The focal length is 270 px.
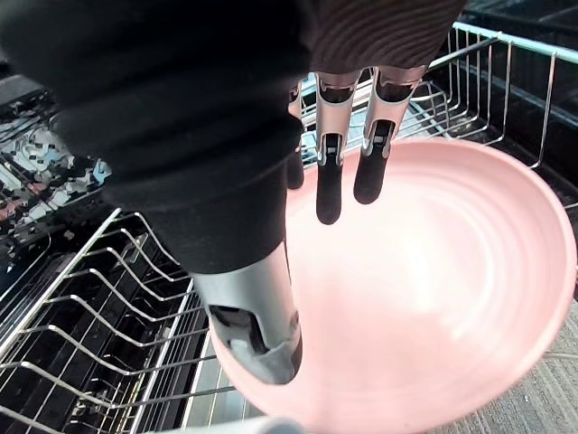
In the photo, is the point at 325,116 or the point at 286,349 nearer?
the point at 286,349

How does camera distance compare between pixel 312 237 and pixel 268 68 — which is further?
pixel 312 237

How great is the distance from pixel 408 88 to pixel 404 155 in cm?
10.6

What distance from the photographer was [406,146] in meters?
0.200

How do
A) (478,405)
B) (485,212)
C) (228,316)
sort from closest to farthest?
(228,316)
(478,405)
(485,212)

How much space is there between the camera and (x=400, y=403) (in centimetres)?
13.1

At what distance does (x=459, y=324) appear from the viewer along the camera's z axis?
15.7 cm

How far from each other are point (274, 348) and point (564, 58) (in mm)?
280

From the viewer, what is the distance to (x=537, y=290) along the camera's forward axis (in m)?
0.137

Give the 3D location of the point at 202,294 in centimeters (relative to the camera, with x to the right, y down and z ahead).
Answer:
(-2.1, 1.7, 7.2)

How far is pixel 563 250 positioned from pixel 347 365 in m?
0.122

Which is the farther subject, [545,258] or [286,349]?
[545,258]

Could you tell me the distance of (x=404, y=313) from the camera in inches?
6.87

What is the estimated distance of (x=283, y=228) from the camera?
0.068 metres

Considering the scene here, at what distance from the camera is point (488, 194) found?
17.2 cm

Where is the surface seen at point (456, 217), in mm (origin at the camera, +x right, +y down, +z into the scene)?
(119, -8, 186)

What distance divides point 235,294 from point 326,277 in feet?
0.443

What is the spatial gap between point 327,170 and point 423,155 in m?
0.096

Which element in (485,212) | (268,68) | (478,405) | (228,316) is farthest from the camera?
(485,212)

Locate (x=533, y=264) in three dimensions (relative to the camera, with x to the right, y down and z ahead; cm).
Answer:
(13.5, 1.9, 14.5)

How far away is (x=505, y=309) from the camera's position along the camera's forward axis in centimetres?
14.6

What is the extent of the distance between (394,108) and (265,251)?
0.306 ft

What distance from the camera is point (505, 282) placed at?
15.4 centimetres
